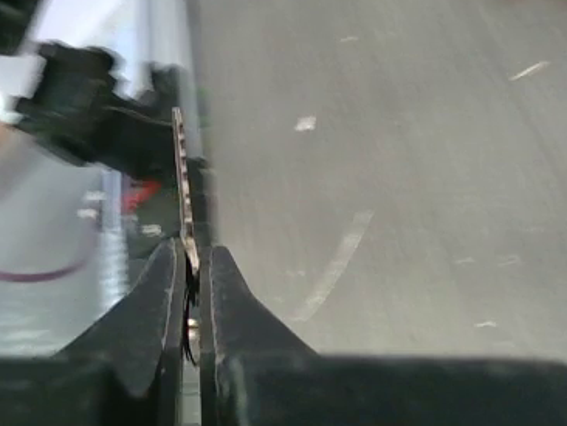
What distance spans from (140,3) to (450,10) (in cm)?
44.1

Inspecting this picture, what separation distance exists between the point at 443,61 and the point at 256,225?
0.545ft

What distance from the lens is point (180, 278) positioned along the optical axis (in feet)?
0.398

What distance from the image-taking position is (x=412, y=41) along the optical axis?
0.403 meters

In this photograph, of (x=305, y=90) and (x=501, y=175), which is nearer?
(x=501, y=175)

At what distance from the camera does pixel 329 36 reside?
461mm

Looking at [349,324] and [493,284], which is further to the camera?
[349,324]

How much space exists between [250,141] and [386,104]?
0.122 m

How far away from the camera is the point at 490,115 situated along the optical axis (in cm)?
34.8

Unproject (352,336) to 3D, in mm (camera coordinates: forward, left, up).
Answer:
(356, -38, -70)

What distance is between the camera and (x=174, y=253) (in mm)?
132

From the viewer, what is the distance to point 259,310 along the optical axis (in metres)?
0.100

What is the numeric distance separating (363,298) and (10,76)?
0.292 meters

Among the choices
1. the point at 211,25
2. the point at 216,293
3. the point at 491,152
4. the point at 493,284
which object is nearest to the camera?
the point at 216,293

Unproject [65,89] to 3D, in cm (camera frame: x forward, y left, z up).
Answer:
(44.1, 16.5, 9.4)

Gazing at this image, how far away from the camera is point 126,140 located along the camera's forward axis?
50.3cm

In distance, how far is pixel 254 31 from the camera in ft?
1.738

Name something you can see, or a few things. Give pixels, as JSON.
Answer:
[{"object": "key", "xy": [182, 175]}]
